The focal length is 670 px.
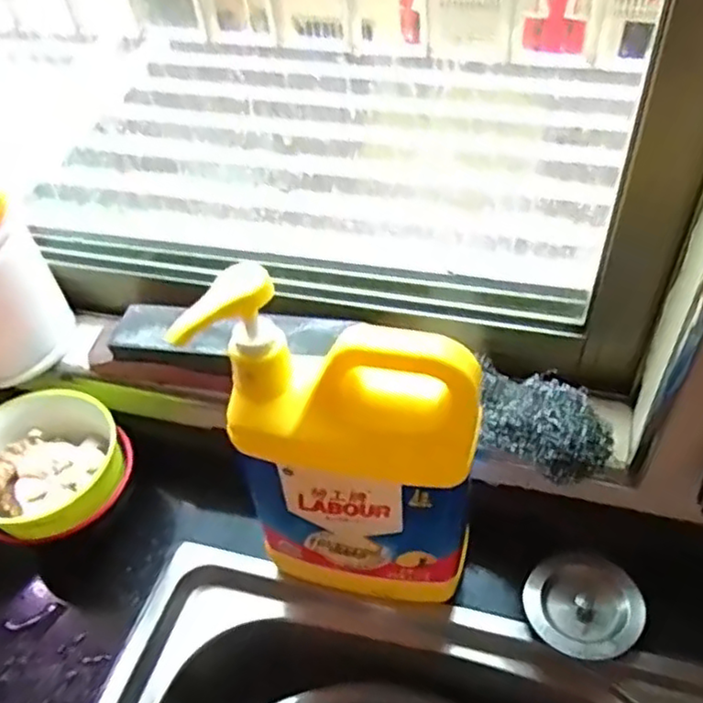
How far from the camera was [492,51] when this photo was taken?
940mm

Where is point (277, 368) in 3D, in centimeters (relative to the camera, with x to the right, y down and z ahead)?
(-4.0, 1.5, 38.5)

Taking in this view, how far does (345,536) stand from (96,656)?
8.66 inches

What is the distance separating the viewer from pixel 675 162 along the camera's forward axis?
37.8 centimetres

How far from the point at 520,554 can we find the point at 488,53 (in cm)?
66.7

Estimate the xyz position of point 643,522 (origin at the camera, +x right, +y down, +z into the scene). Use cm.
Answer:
(23.7, 14.3, 51.6)

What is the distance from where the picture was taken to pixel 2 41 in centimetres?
118.0

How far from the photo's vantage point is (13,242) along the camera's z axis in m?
0.53

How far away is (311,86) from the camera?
949mm

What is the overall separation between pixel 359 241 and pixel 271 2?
33.0 centimetres

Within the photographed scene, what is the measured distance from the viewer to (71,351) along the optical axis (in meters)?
0.60

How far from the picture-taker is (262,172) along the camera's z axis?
0.87 meters

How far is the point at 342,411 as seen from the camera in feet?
1.22

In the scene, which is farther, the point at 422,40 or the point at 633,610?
the point at 422,40

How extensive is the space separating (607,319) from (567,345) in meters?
0.04

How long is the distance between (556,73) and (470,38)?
0.396 feet

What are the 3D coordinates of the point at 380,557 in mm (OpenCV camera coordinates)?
(21, 143, 436)

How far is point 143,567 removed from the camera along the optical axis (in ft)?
1.73

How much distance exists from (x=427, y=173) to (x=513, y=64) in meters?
0.17
